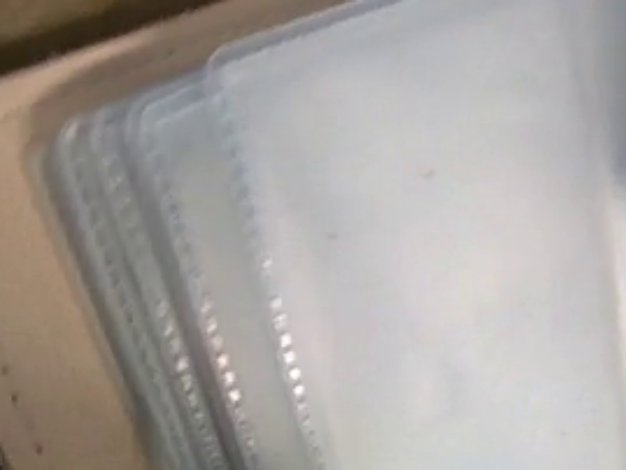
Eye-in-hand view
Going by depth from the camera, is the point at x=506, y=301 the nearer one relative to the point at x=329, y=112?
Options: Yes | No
No
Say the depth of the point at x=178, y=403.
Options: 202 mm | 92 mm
92 mm
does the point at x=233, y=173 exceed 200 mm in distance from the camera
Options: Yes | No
No
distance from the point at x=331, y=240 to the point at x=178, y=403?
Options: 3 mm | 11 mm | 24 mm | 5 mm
24 mm
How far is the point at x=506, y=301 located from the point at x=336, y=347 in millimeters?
29 mm
